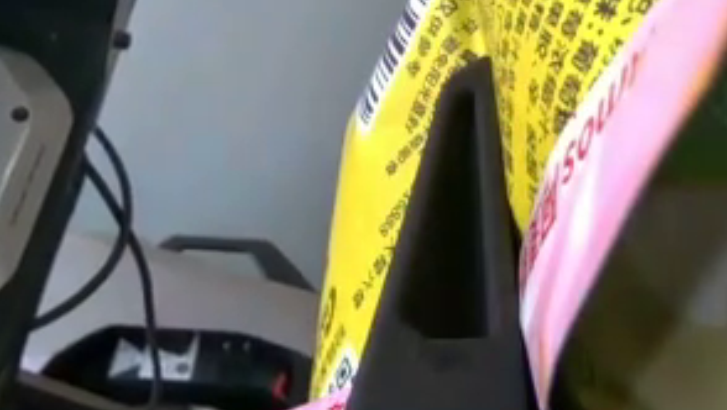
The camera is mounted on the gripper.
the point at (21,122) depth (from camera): 14 in
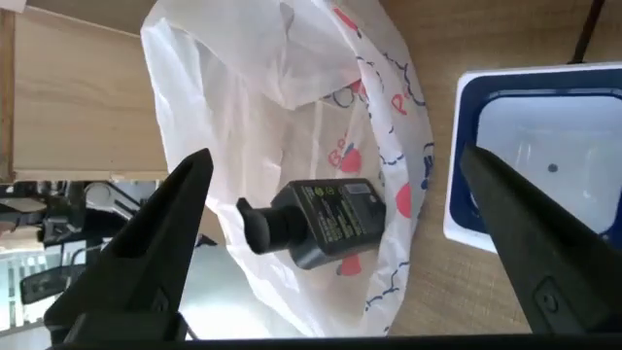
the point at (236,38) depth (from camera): 12 in
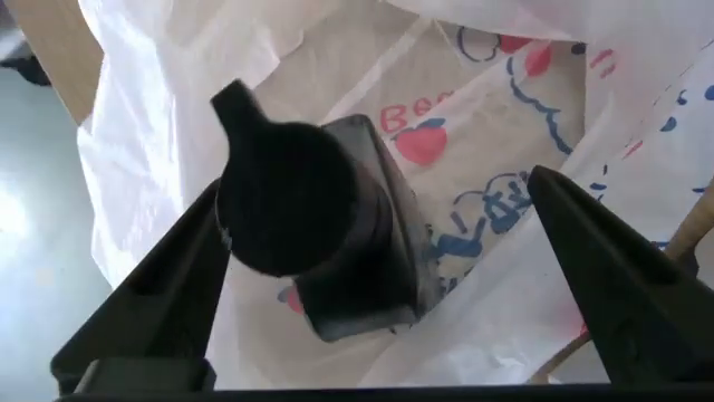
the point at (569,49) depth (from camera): 7 in
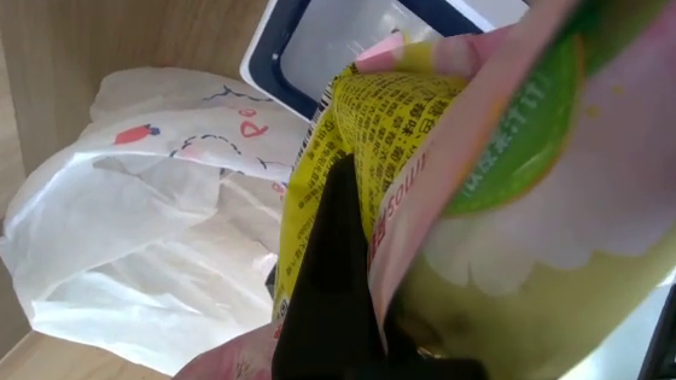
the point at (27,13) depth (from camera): 13 in
